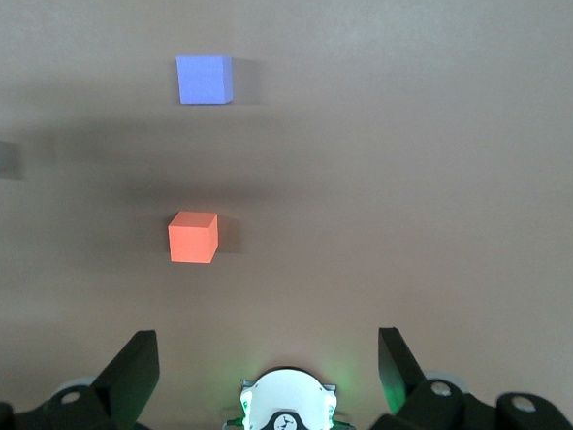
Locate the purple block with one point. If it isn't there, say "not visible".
[204, 81]
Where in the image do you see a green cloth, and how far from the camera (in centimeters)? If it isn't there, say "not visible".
not visible
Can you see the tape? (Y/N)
N
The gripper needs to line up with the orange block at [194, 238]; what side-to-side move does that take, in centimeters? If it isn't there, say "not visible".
13.6 cm to the left or so.
